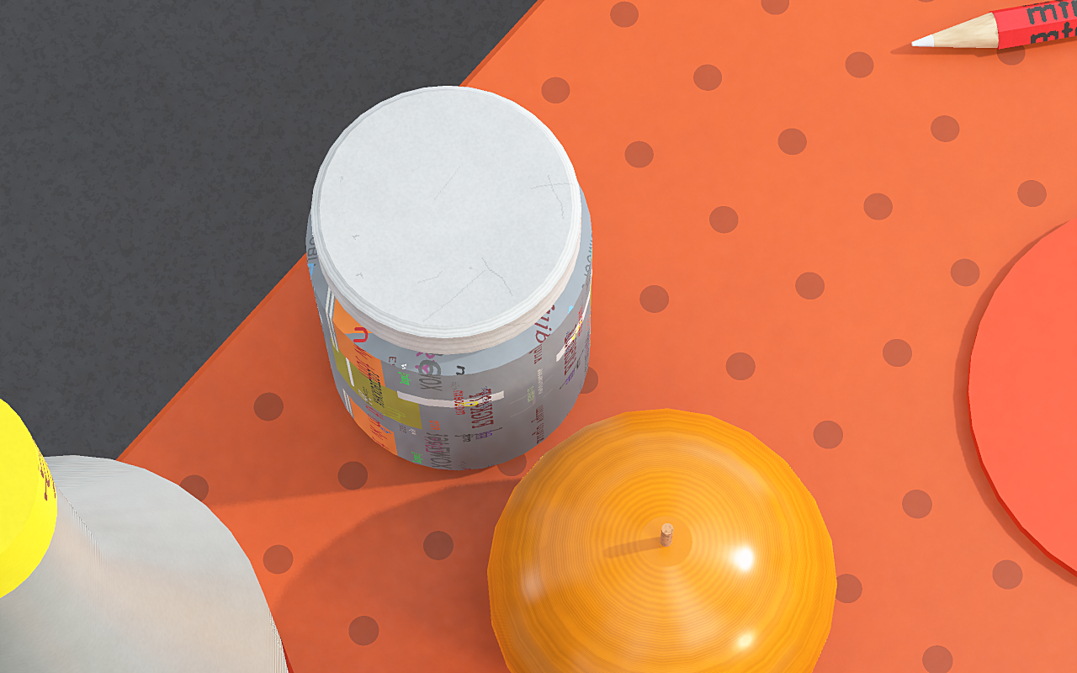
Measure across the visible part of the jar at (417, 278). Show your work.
True span ≈ 6.2 cm
Edge pixels: (310, 278), (591, 278)
Span in the image = 591 - 310 = 281 px
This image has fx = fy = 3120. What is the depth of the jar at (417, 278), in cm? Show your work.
Distance = focal length · true span / span in the image = 3120 · 6.2 / 281 = 68.8 cm
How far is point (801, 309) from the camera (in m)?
0.769
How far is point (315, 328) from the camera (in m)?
0.768
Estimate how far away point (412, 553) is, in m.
0.750
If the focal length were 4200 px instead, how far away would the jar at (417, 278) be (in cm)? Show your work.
Distance = focal length · true span / span in the image = 4200 · 6.2 / 281 = 92.7 cm
